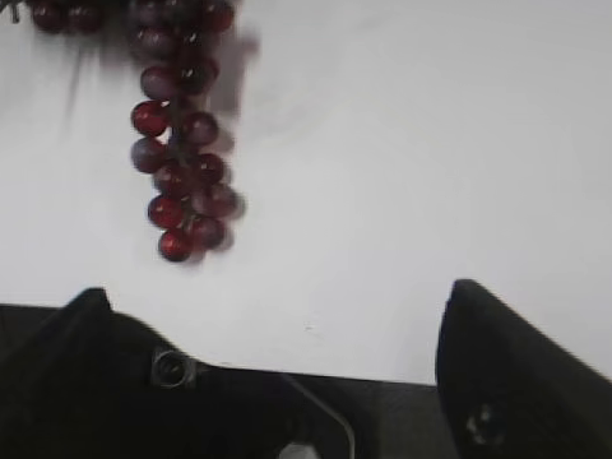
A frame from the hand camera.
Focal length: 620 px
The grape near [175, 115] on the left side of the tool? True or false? True.
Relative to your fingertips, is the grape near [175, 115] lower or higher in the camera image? Higher.
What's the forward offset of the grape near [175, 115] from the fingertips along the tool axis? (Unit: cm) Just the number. 18.9
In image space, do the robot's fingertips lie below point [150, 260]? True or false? True.
